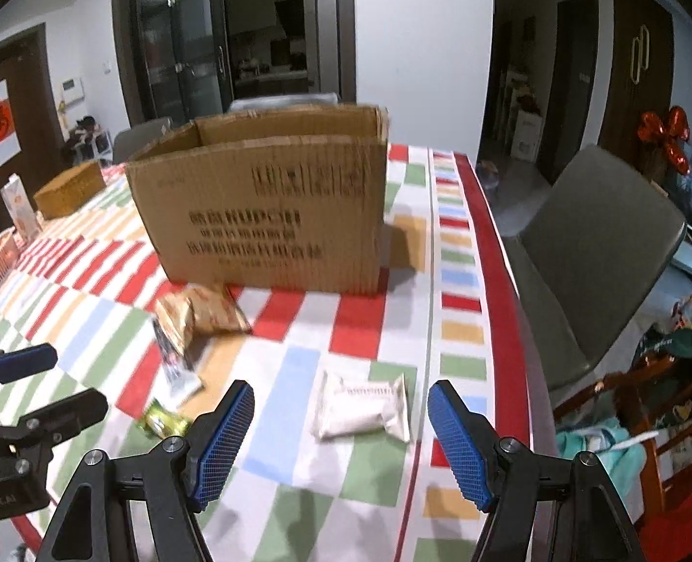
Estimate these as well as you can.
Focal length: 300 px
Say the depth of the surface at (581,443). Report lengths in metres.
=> roughly 0.285 meters
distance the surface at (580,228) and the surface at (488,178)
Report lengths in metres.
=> roughly 1.425 meters
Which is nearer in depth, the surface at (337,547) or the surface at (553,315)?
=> the surface at (337,547)
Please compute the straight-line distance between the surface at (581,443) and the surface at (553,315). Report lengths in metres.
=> roughly 0.357 meters
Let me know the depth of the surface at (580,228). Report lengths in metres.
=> roughly 0.514 meters
